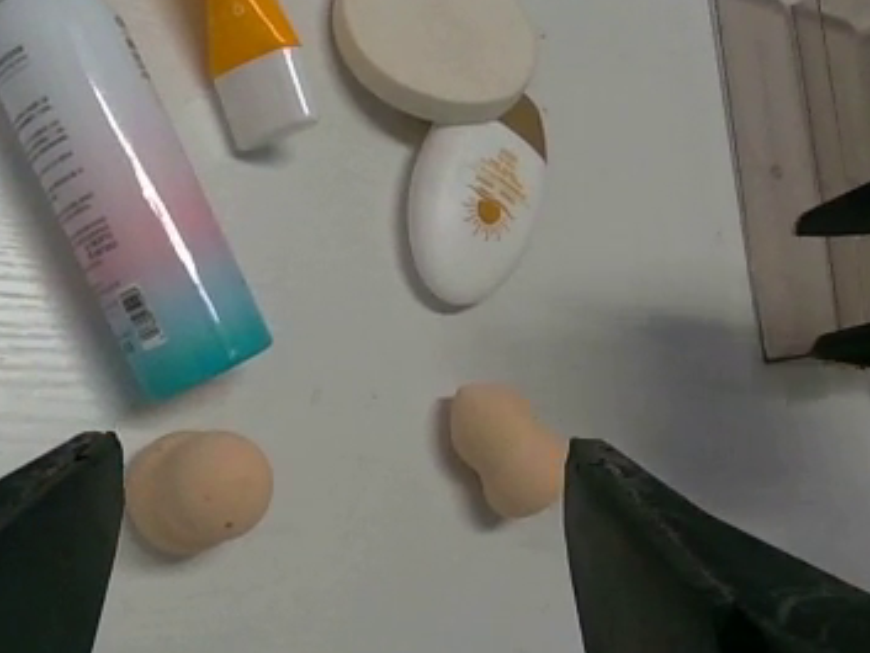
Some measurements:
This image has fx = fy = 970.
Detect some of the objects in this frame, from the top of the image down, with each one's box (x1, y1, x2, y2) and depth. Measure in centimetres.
1. white oval case: [407, 96, 547, 308]; 38.6 cm
2. round beige makeup sponge: [126, 431, 274, 557]; 28.0 cm

